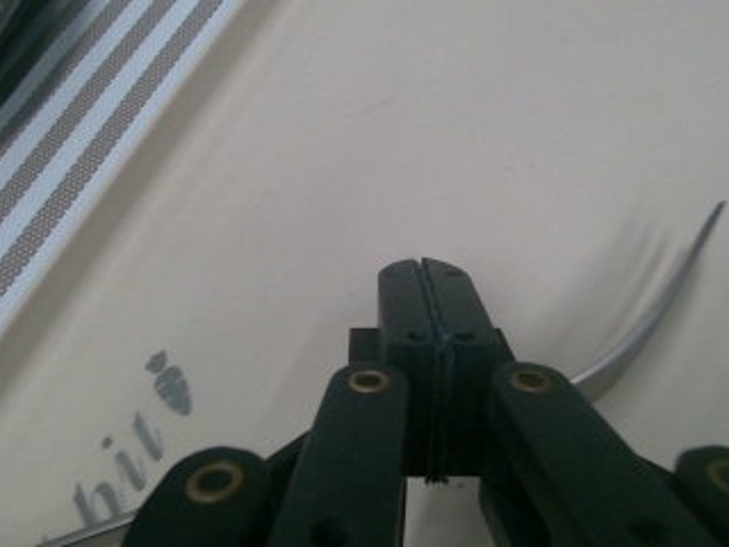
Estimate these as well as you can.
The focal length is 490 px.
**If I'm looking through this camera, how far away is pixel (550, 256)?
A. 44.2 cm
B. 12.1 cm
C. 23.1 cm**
B.

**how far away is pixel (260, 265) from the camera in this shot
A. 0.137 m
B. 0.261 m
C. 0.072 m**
A.

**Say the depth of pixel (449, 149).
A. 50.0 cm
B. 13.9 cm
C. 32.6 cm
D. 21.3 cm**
B.

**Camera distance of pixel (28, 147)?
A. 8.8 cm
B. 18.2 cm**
B.

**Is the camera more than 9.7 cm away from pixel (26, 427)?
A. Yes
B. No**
A.

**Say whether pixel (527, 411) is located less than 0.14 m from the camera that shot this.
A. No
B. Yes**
B.

